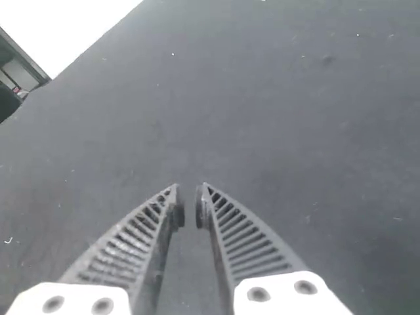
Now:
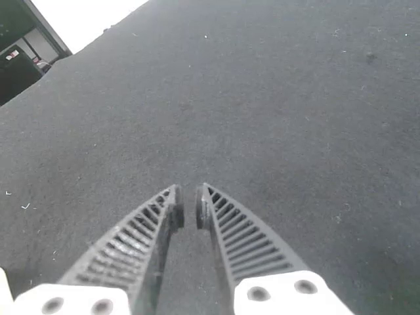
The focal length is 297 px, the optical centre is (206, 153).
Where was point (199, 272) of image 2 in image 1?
[184, 285]
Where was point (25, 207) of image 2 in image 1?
[8, 241]
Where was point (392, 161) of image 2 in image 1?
[357, 156]
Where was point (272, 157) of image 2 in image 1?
[245, 164]
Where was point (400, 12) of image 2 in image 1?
[353, 13]
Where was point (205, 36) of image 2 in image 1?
[172, 53]
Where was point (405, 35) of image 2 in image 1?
[357, 35]
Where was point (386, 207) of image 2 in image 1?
[355, 201]
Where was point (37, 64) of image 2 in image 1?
[18, 94]
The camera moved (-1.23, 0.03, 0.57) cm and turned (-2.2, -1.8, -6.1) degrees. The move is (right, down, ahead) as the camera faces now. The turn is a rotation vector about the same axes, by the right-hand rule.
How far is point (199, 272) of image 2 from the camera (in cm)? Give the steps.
Same point in image 1: (184, 285)
Lens distortion: small
Without the rotation = (184, 285) rotated by (2.2, 1.8, 6.1) degrees = (181, 269)
Shift in x = 181 - 199 = -18 px
Pixels from centre = 181 - 206 = -25 px
Depth = (focal length * move right - pixels from centre * move ahead) / shift = (297 * (-1.23) - (-25) * 0.57) / (-18) = (-365.31 - (-14.25)) / (-18) = -351.06 / (-18) = 19.5 cm
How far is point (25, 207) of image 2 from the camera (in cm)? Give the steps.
Same point in image 1: (8, 241)
Lens distortion: small
Without the rotation = (8, 241) rotated by (2.2, 1.8, 6.1) degrees = (16, 207)
Shift in x = 16 - 25 = -9 px, too small to triangulate
Depth ~ 27.0 cm
